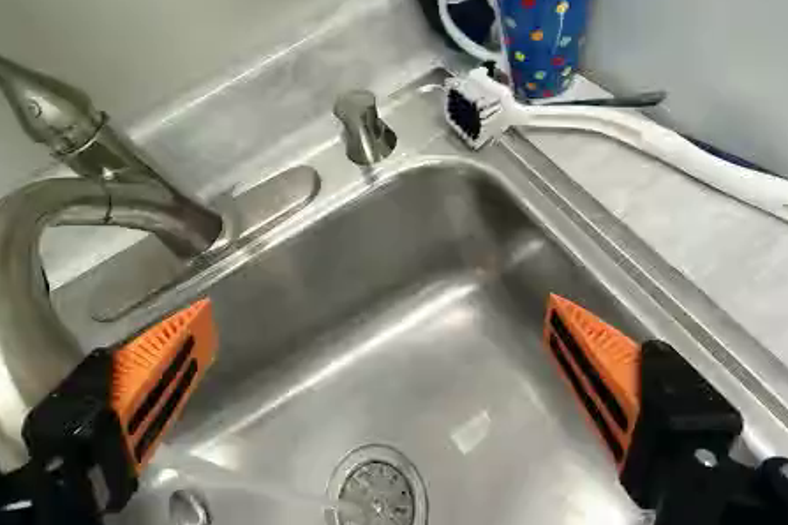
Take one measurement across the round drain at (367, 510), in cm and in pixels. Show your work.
Physical size ≈ 9.9 cm
Edges: (335, 510), (425, 510)
Size in the image = 425 - 335 = 90 px
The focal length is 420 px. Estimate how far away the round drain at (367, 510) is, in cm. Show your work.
Distance = focal length * physical size / size in the image = 420 * 9.9 / 90 = 46.2 cm
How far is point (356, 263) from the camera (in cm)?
46.1
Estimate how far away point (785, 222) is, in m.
0.284
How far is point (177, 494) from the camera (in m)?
0.489
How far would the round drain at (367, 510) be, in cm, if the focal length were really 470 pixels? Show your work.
Distance = focal length * physical size / size in the image = 470 * 9.9 / 90 = 51.7 cm
